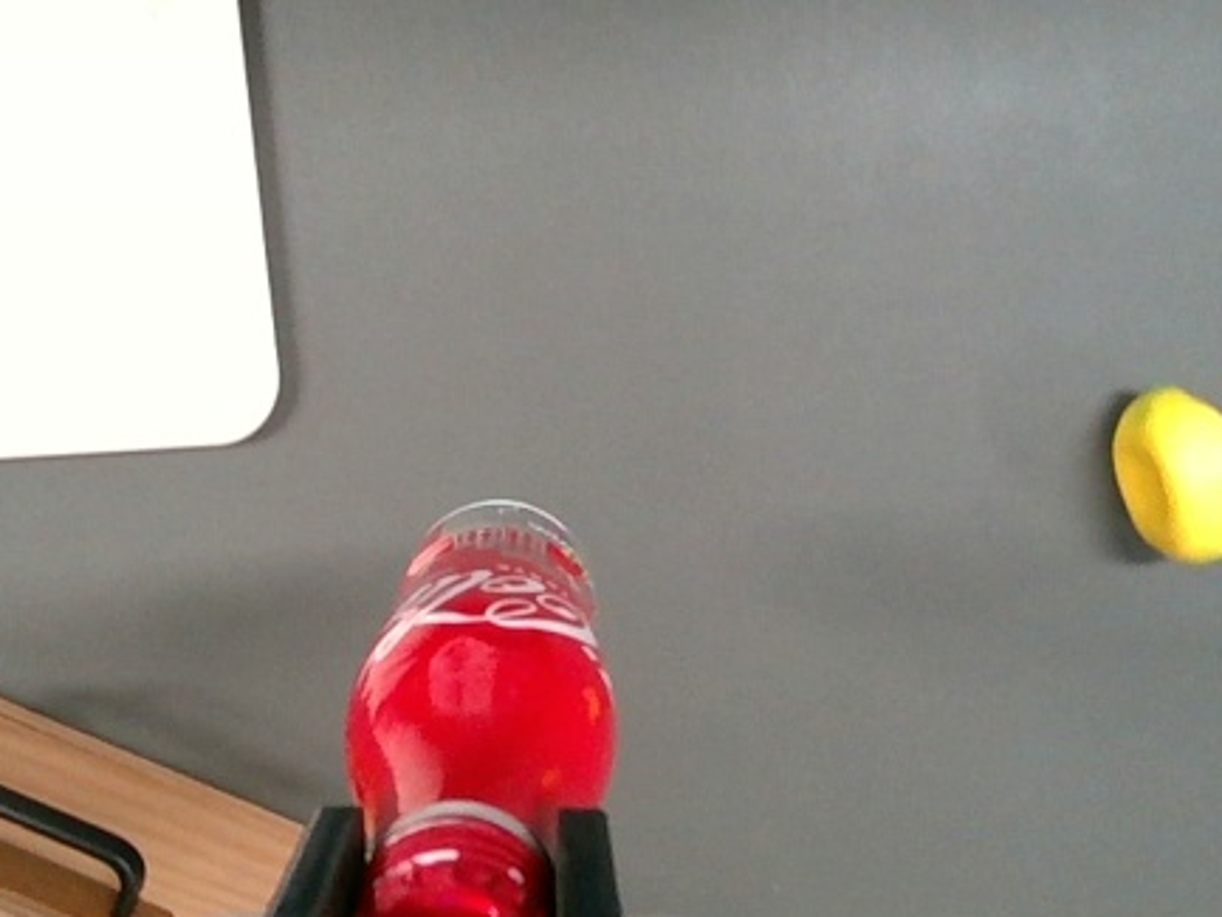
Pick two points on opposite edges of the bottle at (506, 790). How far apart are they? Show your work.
Physical span ~ 4.4 cm
Endpoints: (354, 790), (602, 790)
Span in the image = 602 - 354 = 248 px
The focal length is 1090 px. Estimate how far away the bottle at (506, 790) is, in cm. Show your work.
Distance from the camera = focal length * physical span / span in the image = 1090 * 4.4 / 248 = 19.3 cm
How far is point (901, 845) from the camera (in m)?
0.597
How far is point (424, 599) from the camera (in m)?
0.225
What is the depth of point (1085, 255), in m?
0.526
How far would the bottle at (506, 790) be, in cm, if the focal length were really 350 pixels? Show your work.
Distance from the camera = focal length * physical span / span in the image = 350 * 4.4 / 248 = 6.2 cm
